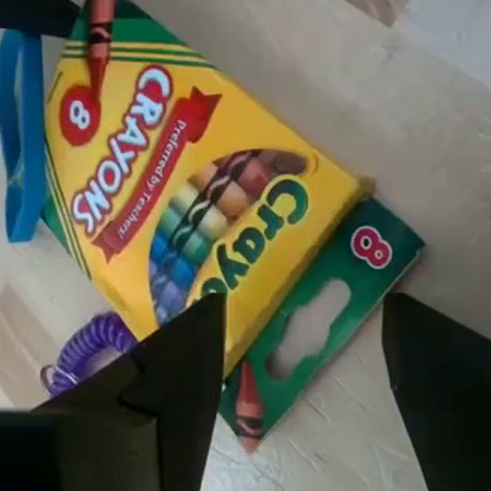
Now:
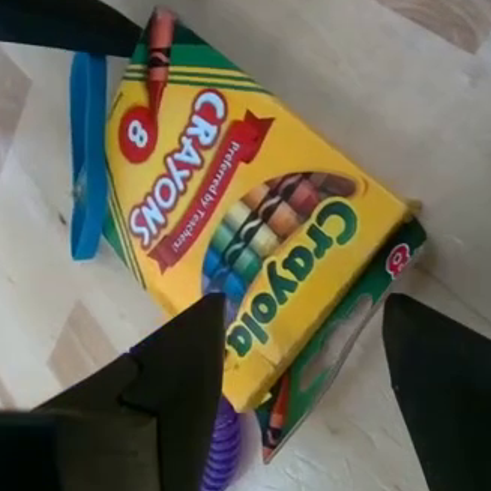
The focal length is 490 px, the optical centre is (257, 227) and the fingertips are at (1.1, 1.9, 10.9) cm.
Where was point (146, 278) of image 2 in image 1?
[90, 267]
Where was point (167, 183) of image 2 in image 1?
[111, 166]
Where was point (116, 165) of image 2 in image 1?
[57, 149]
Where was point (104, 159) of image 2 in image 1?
[43, 143]
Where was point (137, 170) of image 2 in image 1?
[79, 153]
